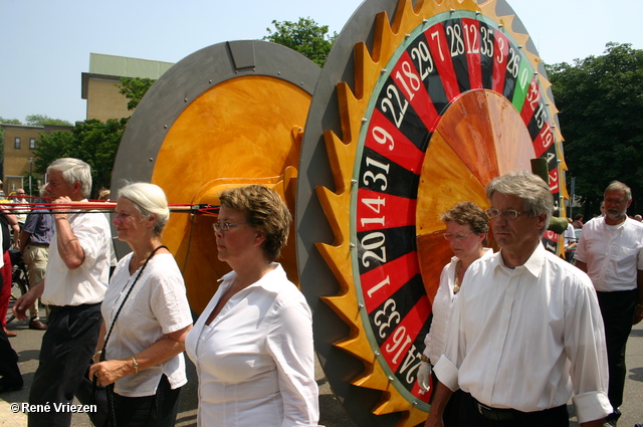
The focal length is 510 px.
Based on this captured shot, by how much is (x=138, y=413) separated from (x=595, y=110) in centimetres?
3110

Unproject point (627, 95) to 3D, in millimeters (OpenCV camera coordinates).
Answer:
(16182, -6218, 26953)

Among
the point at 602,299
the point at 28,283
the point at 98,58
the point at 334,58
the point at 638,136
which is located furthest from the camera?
the point at 98,58

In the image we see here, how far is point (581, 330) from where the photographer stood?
1.80m

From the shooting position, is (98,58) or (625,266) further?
(98,58)

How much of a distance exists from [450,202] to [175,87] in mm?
2008

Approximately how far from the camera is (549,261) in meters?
1.92

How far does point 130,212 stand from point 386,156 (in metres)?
1.44

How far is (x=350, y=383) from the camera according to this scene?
9.14 feet

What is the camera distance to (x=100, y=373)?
2072 millimetres

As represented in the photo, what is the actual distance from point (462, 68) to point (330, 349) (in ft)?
7.07

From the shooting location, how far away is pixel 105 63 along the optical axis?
57.6 metres

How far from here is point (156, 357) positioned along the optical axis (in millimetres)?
2176

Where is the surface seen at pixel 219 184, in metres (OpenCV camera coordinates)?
(-0.74, -0.21, 3.72)

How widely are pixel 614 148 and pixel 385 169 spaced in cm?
2816

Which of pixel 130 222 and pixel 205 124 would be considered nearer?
pixel 130 222

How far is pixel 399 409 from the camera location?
9.84 feet

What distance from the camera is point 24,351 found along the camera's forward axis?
566cm

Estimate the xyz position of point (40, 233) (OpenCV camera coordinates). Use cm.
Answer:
(-356, 26, 647)

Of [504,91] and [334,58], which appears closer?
[334,58]

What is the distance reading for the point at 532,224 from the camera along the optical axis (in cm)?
191

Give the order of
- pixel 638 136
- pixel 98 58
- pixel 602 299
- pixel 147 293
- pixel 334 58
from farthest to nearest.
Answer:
pixel 98 58, pixel 638 136, pixel 602 299, pixel 334 58, pixel 147 293

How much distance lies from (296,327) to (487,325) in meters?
0.79
